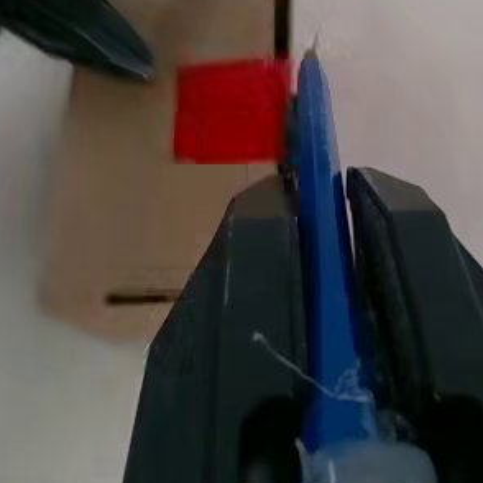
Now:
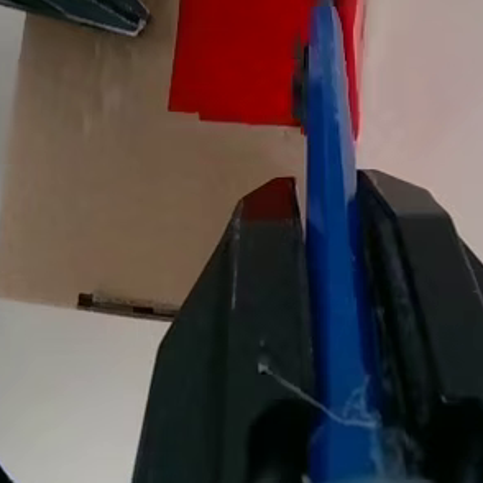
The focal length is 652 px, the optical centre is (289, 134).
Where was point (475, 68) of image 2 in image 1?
[360, 119]
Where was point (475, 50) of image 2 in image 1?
[358, 109]
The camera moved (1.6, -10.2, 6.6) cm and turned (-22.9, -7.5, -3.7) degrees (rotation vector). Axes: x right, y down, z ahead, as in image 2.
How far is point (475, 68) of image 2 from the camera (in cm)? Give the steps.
In image 1: (360, 119)
Lens distortion: small
Without the rotation = (360, 119) rotated by (22.9, 7.5, 3.7) degrees = (471, -155)
Disparity in y = -155 - 68 = -223 px
Pixels from centre = -155 - 134 = -289 px
Depth = (focal length · move down - pixels from centre · move ahead) / disparity = (652 · (-10.2) - (-289) · 6.6) / (-223) = (-6650.4 - (-1907.4)) / (-223) = -4743 / (-223) = 21.3 cm
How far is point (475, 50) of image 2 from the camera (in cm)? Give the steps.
In image 1: (358, 109)
Lens distortion: small
Without the rotation = (358, 109) rotated by (22.9, 7.5, 3.7) degrees = (470, -167)
Disparity in y = -167 - 50 = -217 px
Pixels from centre = -167 - 134 = -301 px
Depth = (focal length · move down - pixels from centre · move ahead) / disparity = (652 · (-10.2) - (-301) · 6.6) / (-217) = (-6650.4 - (-1986.6)) / (-217) = -4663.8 / (-217) = 21.5 cm
